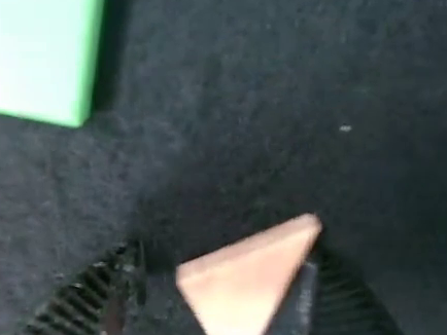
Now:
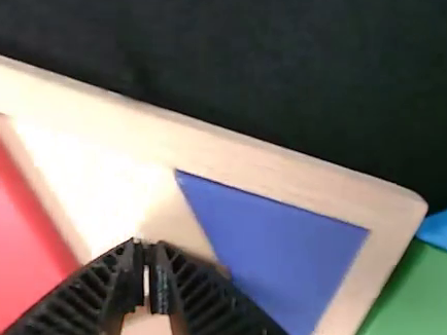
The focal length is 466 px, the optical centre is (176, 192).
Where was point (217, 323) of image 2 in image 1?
on the gripper
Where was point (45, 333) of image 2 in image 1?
on the gripper
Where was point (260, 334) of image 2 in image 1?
on the gripper
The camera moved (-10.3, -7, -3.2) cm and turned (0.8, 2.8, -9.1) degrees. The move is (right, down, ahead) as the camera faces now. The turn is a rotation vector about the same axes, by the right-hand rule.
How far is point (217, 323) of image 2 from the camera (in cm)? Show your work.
In image 1: it moves with the camera, so can't triangulate
Estimated depth ≈ 9.7 cm
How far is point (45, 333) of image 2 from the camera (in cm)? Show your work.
In image 1: it moves with the camera, so can't triangulate
Estimated depth ≈ 9.4 cm
